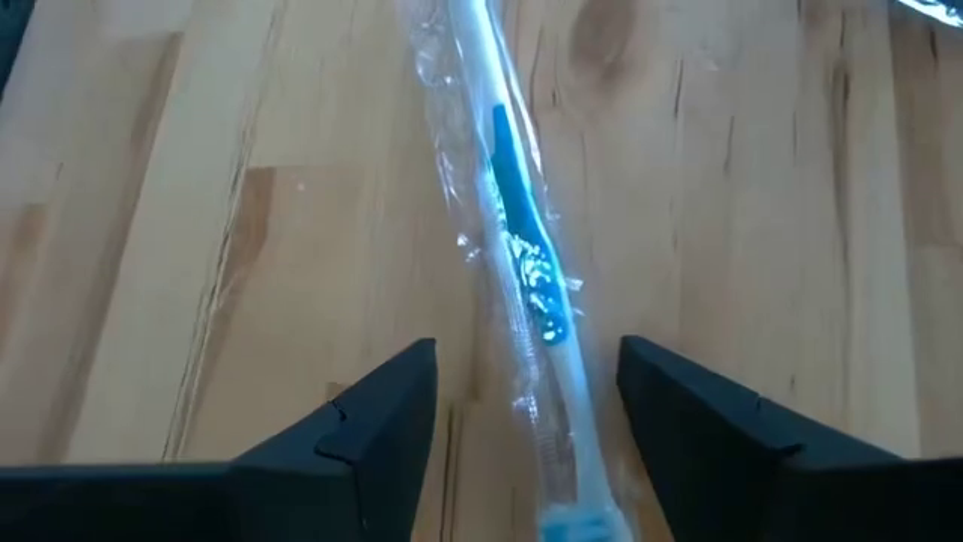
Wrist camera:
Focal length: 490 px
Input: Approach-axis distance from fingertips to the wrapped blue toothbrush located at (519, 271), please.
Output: ~0.012 metres.
